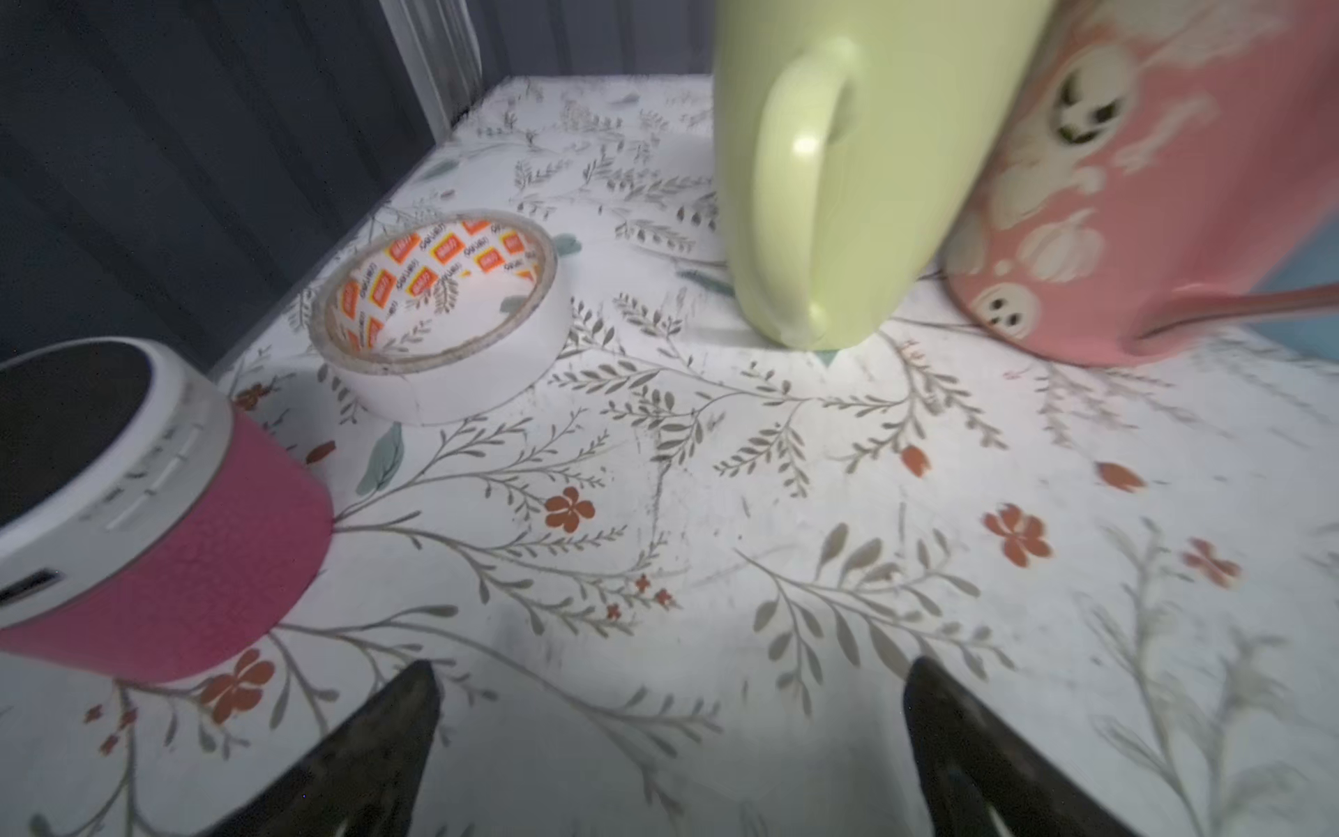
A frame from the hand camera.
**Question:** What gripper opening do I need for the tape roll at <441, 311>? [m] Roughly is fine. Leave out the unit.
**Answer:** 0.08

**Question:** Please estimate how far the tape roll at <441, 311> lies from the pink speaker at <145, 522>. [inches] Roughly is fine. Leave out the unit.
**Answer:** 5

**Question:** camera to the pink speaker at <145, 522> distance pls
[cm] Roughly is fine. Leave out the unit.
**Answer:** 10

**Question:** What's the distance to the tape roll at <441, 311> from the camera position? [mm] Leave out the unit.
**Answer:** 203

